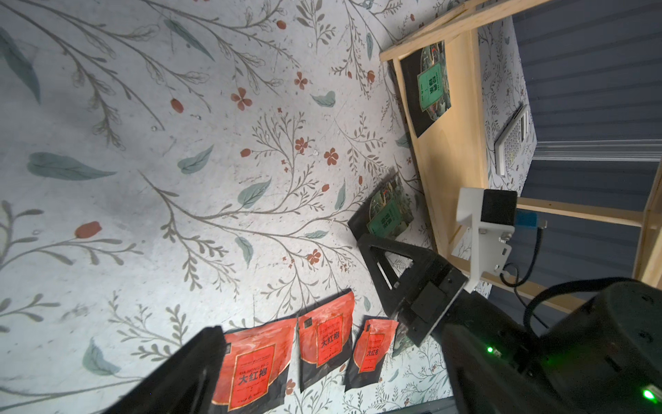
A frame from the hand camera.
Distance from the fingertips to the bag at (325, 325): 177 mm.
